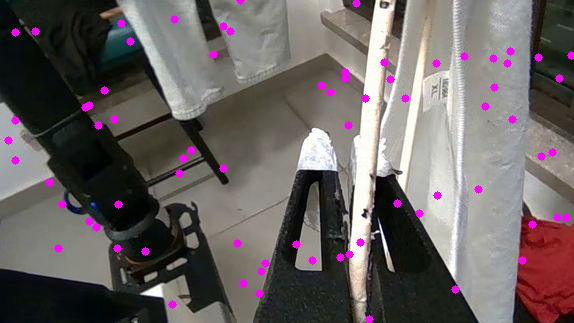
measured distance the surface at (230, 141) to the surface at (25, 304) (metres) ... 1.39
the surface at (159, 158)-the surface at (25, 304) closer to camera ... surface at (25, 304)
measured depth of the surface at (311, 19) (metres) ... 1.69
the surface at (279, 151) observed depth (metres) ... 1.51
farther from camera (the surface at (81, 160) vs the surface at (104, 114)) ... surface at (104, 114)
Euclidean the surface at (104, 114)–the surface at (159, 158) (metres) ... 0.26
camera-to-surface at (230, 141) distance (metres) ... 1.63
